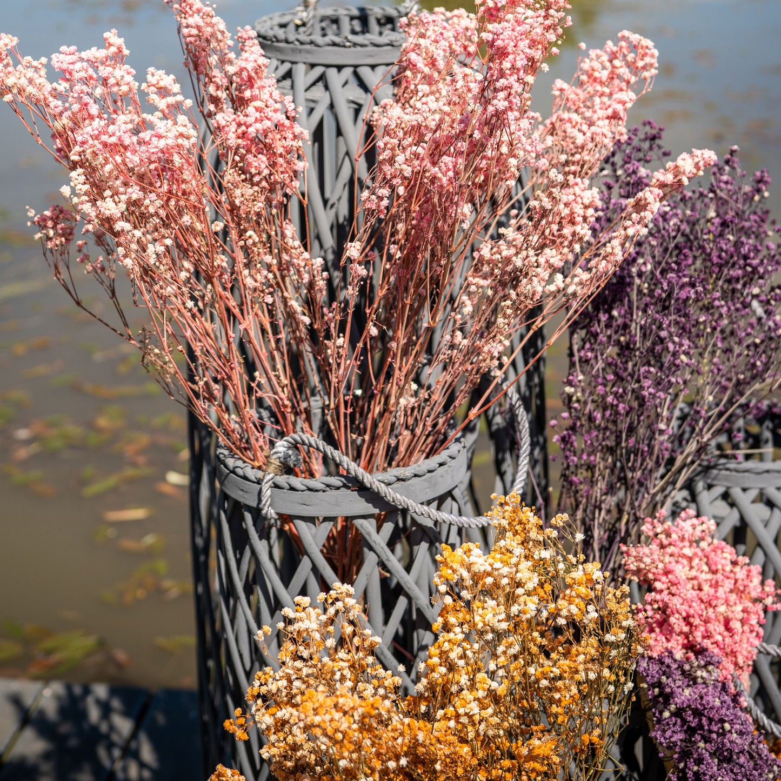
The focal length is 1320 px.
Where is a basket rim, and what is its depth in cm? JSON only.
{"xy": [342, 485], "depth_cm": 100.5}
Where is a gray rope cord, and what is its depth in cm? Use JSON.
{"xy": [382, 488], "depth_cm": 99.0}
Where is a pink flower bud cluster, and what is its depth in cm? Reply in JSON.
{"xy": [598, 103], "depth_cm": 104.5}
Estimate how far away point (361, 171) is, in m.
1.106
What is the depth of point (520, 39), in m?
0.924
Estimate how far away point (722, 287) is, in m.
1.166
